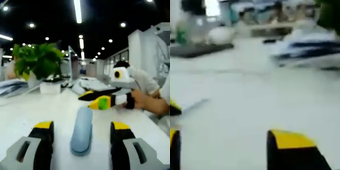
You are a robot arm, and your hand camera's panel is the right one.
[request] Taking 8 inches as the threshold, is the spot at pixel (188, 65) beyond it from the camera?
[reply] yep
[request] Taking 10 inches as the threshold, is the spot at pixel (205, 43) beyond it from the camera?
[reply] yep
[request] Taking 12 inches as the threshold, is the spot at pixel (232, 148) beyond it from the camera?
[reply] nope
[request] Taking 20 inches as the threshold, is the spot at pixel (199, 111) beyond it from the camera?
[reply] nope
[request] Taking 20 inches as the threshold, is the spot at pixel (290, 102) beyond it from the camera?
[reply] nope
